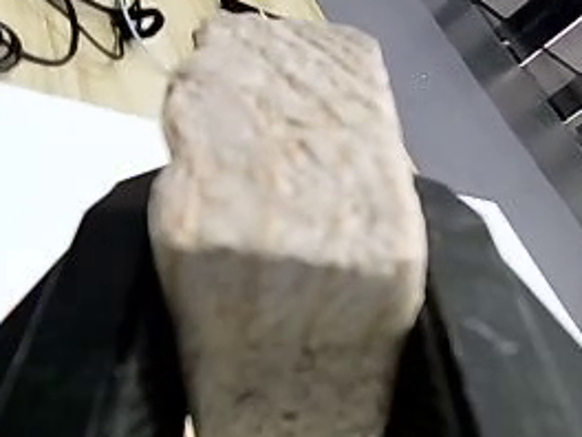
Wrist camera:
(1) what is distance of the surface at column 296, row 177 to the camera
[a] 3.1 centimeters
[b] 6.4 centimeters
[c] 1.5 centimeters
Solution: b
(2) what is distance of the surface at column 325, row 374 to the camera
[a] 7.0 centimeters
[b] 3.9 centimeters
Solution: a
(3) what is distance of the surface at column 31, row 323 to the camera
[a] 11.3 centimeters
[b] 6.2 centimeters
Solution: b
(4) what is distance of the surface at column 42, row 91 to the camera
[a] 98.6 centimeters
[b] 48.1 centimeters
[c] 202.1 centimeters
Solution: b
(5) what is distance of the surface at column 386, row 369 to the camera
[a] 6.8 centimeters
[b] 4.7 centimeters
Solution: a
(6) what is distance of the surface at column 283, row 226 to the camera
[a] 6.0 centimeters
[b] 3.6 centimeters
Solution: a
